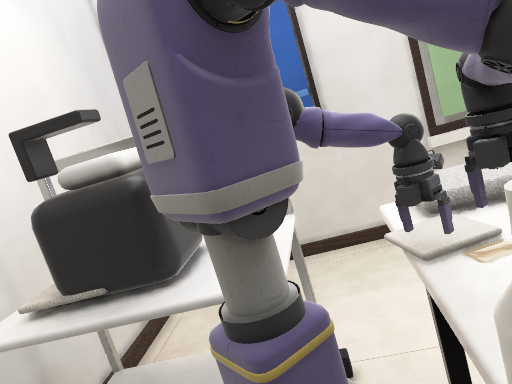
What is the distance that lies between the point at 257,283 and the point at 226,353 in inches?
4.33

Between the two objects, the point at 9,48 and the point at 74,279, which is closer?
the point at 74,279

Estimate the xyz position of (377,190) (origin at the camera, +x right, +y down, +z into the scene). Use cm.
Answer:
(89.0, -1.1, 294.5)

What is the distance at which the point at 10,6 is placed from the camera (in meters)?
2.08

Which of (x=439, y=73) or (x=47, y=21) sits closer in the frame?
(x=47, y=21)

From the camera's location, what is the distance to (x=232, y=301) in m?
0.54

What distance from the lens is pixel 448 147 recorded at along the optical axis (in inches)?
110.84

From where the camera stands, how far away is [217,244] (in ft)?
1.70

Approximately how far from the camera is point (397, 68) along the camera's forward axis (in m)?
2.75

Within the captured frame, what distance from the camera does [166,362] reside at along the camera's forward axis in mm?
1686

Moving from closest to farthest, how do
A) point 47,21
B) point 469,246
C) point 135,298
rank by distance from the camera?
point 469,246 < point 135,298 < point 47,21

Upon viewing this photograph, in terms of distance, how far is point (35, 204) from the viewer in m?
1.88

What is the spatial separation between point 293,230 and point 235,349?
0.85 meters

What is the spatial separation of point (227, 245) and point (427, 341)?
1.53m

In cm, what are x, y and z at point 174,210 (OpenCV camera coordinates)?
(-10.3, 2.3, 50.9)

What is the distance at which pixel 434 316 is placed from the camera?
3.532 ft

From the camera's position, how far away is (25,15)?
2180 mm

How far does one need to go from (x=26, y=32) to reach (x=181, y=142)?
2209mm

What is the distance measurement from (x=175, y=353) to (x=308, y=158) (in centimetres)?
159.1

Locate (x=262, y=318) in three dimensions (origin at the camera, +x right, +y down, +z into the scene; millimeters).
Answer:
(8, 163, 517)

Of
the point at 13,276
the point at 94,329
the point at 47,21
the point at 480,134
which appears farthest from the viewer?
the point at 47,21

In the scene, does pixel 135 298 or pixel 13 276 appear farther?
pixel 13 276

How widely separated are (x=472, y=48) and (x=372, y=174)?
270.4 cm
